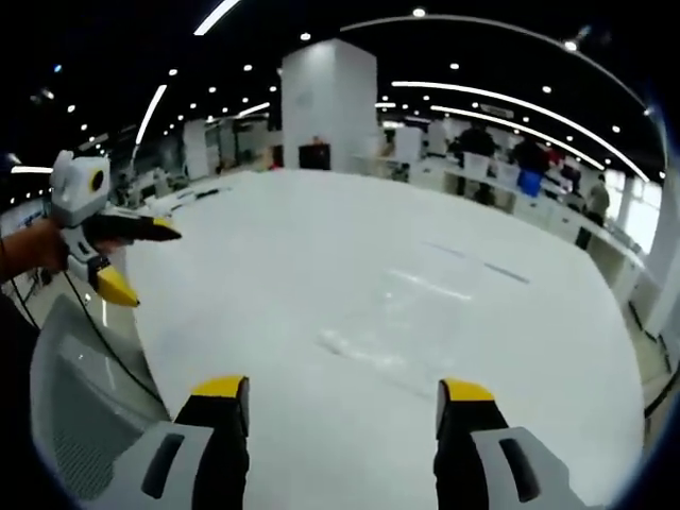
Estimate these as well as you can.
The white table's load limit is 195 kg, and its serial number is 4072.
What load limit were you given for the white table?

The white table's load limit is 195 kg.

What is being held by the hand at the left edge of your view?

It is a white and black hand-held gripper with yellow tips.

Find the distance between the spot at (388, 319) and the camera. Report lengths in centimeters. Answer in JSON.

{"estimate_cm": 31.0}

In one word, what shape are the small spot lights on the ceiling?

Round

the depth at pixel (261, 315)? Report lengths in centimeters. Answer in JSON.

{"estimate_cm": 31.3}

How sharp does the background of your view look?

Somewhat blurry and soft

